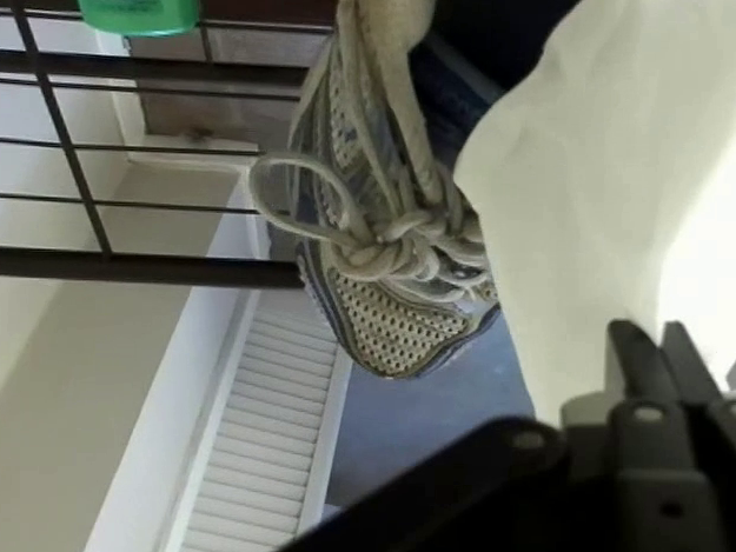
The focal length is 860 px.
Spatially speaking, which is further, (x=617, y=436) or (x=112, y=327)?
(x=112, y=327)

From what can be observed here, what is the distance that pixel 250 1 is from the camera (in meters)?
0.658

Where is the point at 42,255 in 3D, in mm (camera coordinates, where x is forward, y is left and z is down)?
(424, 147, -9)

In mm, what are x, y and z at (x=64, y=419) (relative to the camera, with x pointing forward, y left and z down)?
(1234, 400, 193)

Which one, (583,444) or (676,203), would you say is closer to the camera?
(583,444)

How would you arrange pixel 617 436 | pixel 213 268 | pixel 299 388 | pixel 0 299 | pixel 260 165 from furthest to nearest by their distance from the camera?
pixel 299 388 → pixel 0 299 → pixel 213 268 → pixel 260 165 → pixel 617 436

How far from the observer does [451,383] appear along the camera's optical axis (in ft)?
6.777

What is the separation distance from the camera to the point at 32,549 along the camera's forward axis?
1117 mm

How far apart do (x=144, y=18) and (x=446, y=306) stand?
0.144 meters

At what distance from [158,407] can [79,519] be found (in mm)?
215

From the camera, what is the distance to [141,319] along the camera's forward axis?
4.493 ft

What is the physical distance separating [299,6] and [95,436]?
769 millimetres

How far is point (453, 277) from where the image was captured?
0.993 ft

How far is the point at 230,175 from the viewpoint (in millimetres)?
1709

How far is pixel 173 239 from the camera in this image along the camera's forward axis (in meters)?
1.495

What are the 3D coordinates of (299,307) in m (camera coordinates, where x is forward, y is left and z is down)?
(1.924, 0.143, 0.069)

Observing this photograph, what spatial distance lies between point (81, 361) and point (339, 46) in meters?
1.147

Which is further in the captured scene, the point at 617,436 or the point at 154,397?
the point at 154,397

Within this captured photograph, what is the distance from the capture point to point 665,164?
5.94 inches

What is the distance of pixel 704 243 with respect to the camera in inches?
6.04

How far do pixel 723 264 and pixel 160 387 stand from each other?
123.3 cm

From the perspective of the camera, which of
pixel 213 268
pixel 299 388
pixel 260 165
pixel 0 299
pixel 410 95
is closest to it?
pixel 410 95

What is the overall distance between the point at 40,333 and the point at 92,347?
0.245 ft
